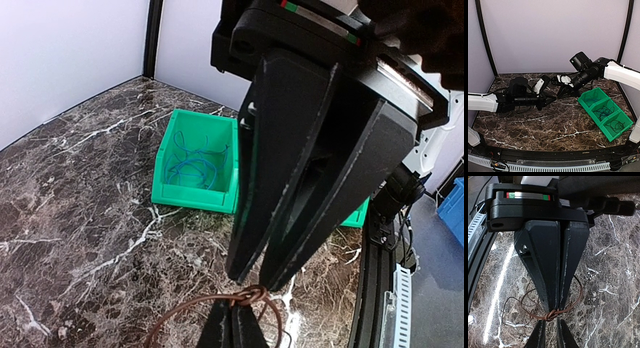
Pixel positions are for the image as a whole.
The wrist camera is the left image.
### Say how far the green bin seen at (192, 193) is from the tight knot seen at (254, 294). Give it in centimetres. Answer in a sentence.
The tight knot seen at (254, 294) lies at a distance from the green bin seen at (192, 193) of about 27.3cm.

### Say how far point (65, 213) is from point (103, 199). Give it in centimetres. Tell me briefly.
Point (103, 199) lies at a distance from point (65, 213) of about 6.6cm.

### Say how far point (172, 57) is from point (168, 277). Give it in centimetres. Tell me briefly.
Point (168, 277) lies at a distance from point (172, 57) of about 66.0cm.

